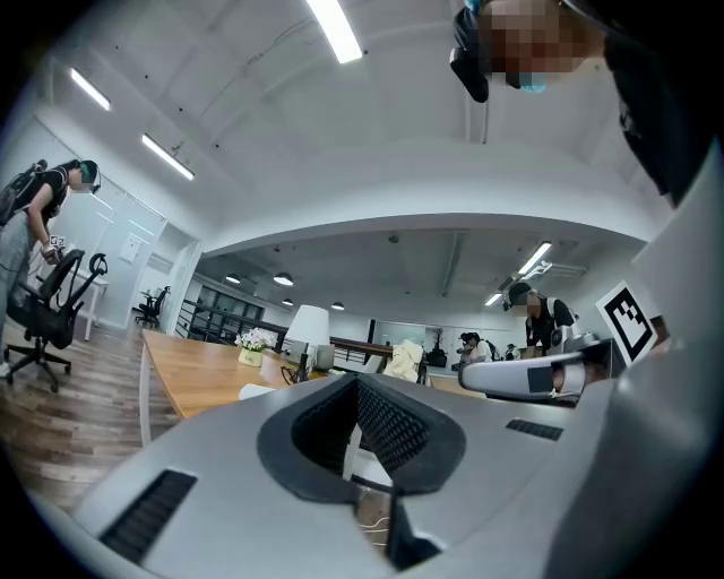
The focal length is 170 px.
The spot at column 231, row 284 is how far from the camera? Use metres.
around 5.229 metres
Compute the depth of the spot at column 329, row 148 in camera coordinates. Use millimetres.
around 2135 millimetres
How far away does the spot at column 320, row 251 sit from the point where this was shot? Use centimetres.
around 420.9 centimetres
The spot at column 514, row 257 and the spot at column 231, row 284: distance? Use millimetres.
around 8504 millimetres
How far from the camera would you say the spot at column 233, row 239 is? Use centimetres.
around 263.7 centimetres
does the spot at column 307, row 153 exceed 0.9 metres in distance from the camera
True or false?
true
